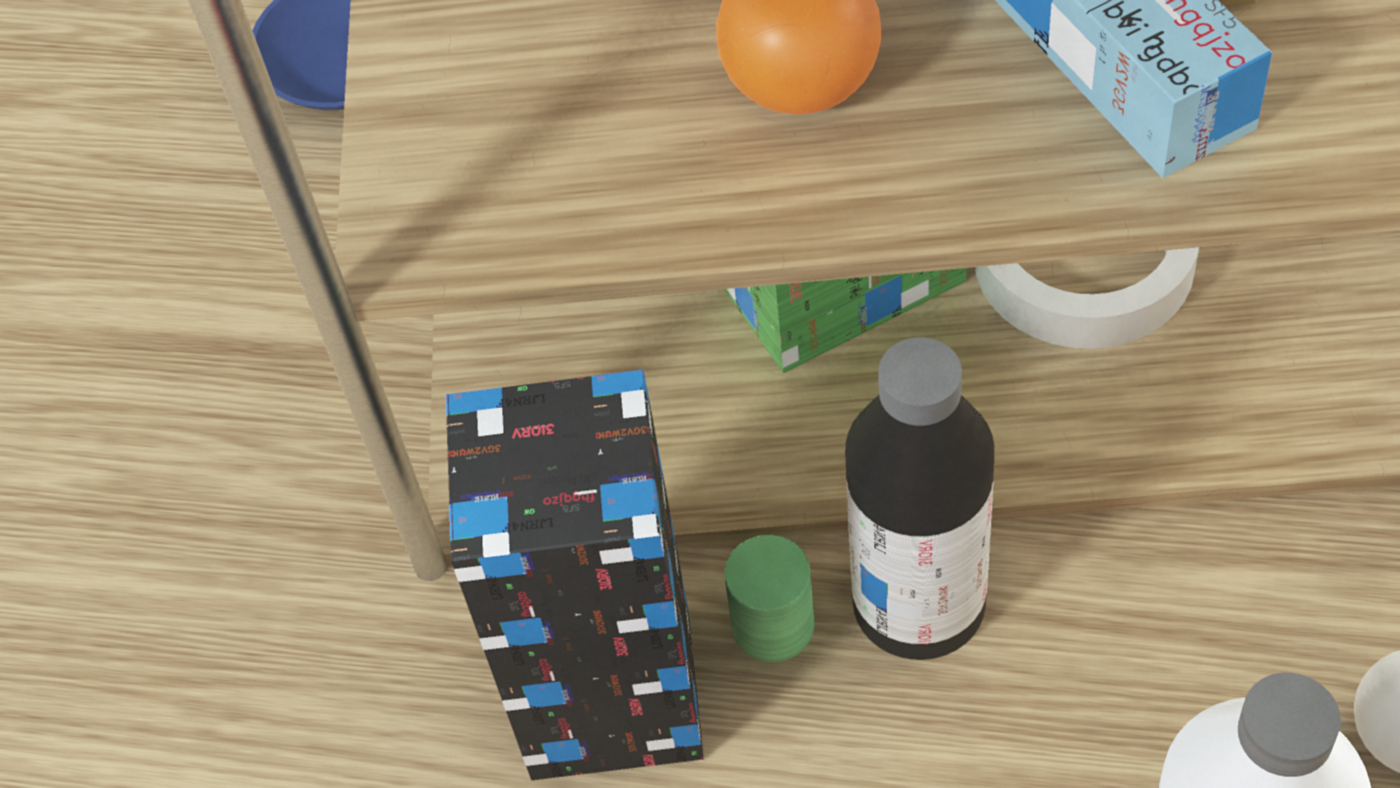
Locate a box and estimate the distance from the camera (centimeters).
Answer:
(574, 572), 74.5 centimeters

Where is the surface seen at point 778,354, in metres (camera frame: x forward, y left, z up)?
(0.968, -0.036, 0.018)

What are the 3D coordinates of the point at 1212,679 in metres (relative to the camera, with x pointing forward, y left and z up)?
(0.884, -0.212, -0.118)

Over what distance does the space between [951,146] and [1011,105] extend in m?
0.03

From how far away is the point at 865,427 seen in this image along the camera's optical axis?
31.57 inches

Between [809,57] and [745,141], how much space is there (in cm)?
5.0

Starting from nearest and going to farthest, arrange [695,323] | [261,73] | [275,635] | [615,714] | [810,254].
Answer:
[261,73] → [810,254] → [615,714] → [275,635] → [695,323]

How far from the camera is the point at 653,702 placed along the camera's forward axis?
834mm

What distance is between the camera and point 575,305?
100.7cm

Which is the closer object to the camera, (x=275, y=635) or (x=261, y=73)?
(x=261, y=73)

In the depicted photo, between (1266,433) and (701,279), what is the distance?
29.8 centimetres

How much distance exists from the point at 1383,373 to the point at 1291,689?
1.038 feet

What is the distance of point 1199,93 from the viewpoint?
2.477 feet

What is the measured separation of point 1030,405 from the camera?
0.95 m

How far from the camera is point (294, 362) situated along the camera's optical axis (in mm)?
1014

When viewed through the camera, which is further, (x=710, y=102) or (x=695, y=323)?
(x=695, y=323)

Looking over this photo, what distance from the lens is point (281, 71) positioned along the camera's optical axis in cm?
110.8

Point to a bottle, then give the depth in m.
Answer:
(919, 505), 0.798 m

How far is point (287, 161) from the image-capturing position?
70.8 cm
